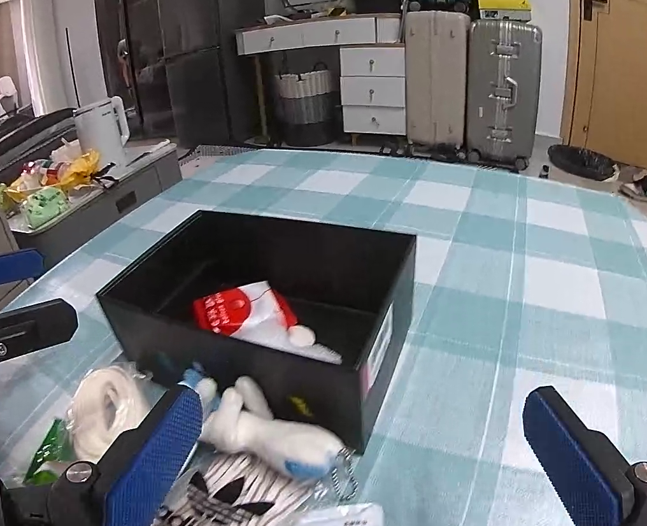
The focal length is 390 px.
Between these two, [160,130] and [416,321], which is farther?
[160,130]

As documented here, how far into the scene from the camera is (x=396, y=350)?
23.6cm

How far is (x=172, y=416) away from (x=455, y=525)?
149 millimetres

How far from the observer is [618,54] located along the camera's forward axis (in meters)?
1.488

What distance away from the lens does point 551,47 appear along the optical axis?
1673 millimetres

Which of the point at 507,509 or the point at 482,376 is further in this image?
the point at 482,376

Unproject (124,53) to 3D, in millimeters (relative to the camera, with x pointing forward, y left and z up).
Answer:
(2390, 1550, 1590)

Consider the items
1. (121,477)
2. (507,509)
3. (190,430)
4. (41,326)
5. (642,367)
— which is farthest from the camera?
(642,367)

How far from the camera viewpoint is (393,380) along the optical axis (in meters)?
0.239

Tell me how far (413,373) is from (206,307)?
0.507ft

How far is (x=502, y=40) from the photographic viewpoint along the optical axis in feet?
4.637

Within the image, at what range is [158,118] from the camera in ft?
8.772

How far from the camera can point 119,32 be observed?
90.09 inches

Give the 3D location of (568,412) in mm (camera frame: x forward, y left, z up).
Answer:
(81, -63, -39)

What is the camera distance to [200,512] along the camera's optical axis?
0.142 metres

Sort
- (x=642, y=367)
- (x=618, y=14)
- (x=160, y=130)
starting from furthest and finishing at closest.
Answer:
(x=160, y=130) > (x=618, y=14) > (x=642, y=367)

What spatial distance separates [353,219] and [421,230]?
0.077 m

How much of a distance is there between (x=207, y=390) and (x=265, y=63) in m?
2.379

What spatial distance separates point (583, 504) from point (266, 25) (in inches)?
90.43

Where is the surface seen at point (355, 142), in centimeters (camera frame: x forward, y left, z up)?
(209.2, -16.5, 66.8)

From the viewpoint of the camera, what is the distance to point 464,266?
33.8 centimetres

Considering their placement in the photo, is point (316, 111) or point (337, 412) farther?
point (316, 111)

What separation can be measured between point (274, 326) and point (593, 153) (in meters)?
1.317
